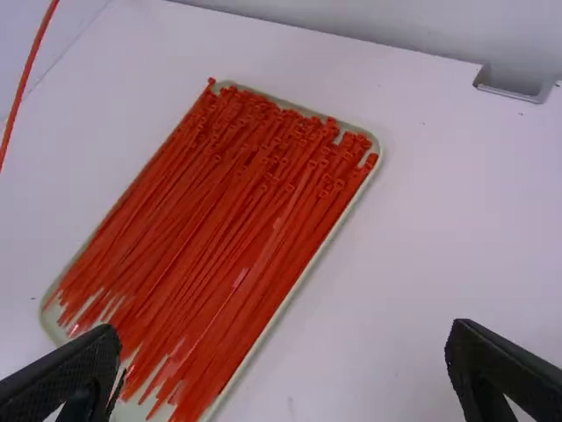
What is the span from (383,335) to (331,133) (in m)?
0.204

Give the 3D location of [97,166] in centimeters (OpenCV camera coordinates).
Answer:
(-26.2, -6.9, 48.6)

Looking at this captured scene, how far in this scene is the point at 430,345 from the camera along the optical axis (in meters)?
0.267

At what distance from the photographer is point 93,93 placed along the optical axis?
569mm

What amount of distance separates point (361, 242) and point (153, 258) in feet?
0.744

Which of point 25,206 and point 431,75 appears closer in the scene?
point 431,75

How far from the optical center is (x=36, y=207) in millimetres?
496

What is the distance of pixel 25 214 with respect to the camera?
49.8 cm

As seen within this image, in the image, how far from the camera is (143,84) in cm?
53.1

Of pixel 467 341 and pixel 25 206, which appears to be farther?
pixel 25 206

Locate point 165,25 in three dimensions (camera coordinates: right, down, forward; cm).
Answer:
(-19.9, -32.2, 58.2)

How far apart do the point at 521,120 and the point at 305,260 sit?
0.238m

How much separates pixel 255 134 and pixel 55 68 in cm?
50.4

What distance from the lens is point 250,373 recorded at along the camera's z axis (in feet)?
0.998

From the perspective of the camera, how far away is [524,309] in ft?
0.841

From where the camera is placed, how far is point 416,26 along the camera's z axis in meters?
0.385

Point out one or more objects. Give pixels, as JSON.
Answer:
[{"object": "ties", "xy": [227, 228]}]

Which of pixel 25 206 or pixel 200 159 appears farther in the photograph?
pixel 25 206
